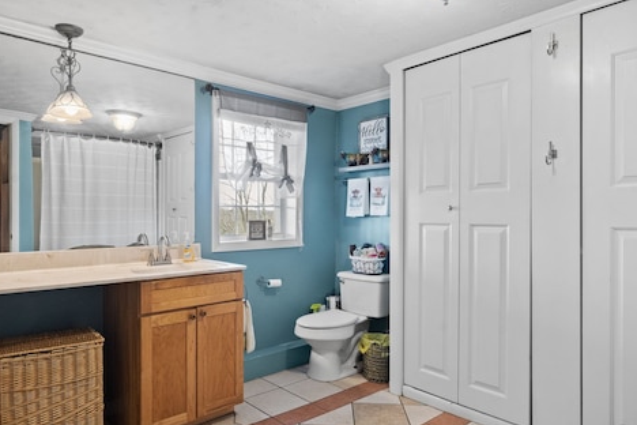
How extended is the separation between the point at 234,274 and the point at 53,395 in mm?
1090

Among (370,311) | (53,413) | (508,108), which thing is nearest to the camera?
(53,413)

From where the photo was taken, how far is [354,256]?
3.68 meters

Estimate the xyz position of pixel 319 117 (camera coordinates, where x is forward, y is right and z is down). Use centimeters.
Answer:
(403, 0, -83)

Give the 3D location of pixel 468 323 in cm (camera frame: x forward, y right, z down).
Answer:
(275, 88, 65)

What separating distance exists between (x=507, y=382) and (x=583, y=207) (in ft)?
3.35

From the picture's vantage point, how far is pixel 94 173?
2647 millimetres

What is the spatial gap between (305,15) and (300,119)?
1.46m

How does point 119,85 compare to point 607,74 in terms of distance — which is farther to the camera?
point 119,85

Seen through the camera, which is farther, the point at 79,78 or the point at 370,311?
the point at 370,311

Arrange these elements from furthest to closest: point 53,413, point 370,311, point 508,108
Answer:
1. point 370,311
2. point 508,108
3. point 53,413

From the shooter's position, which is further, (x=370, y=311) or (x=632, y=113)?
(x=370, y=311)

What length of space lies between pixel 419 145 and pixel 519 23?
2.78ft

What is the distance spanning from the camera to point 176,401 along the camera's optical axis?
2.40 m

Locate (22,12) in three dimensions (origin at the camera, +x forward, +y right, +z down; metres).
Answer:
(2.23, -1.49, -1.00)

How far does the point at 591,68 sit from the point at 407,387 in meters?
2.12

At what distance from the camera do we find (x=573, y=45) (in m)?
2.37

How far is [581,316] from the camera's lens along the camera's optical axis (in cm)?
234

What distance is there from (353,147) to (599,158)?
6.84ft

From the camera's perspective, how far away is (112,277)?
220 centimetres

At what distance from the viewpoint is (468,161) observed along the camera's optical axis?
108 inches

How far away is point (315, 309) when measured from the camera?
3820mm

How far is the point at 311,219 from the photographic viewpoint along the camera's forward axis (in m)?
3.96
